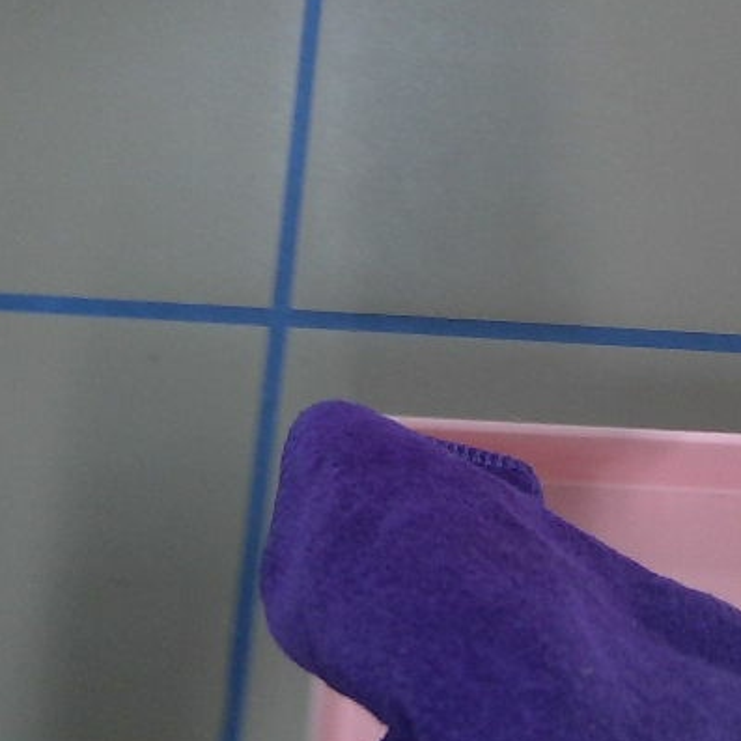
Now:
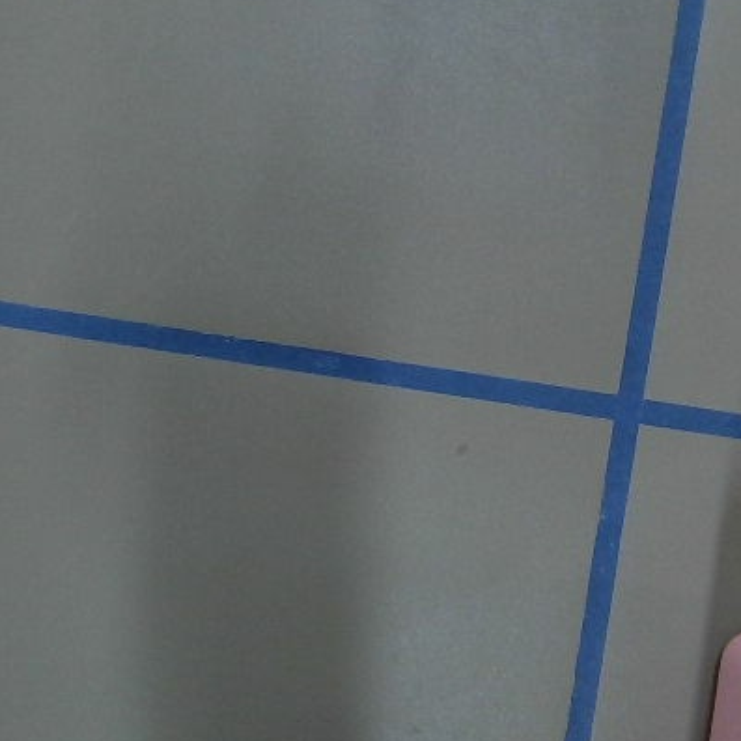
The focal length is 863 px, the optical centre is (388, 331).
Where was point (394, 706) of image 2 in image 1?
[103, 567]
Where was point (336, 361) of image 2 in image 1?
[55, 302]
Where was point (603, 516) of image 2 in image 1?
[264, 397]
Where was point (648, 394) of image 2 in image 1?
[293, 306]
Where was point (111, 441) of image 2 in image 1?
out of view
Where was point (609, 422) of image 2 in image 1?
[267, 328]
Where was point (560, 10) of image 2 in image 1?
[213, 57]
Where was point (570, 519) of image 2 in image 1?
[238, 402]
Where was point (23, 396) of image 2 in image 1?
out of view
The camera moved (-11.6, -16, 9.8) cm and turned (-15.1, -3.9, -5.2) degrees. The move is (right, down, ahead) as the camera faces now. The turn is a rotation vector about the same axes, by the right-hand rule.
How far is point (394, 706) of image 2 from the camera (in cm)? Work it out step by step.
In image 1: (103, 567)
Lens distortion: small
With the camera's turn undone = (103, 567) rotated by (15.1, 3.9, 5.2) degrees = (166, 309)
Shift in y = 309 - 706 = -397 px
Pixels from centre = 309 - 331 = -22 px
Depth = (focal length × move down - pixels from centre × move ahead) / shift = (863 × (-16) - (-22) × 9.8) / (-397) = (-13808 - (-215.6)) / (-397) = -13592.4 / (-397) = 34.2 cm
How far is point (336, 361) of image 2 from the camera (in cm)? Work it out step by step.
In image 1: (55, 302)
Lens distortion: small
With the camera's turn undone = (55, 302) rotated by (15.1, 3.9, 5.2) degrees = (121, 42)
Shift in y = 42 - 361 = -319 px
Pixels from centre = 42 - 331 = -289 px
Depth = (focal length × move down - pixels from centre × move ahead) / shift = (863 × (-16) - (-289) × 9.8) / (-319) = (-13808 - (-2832.2)) / (-319) = -10975.8 / (-319) = 34.4 cm
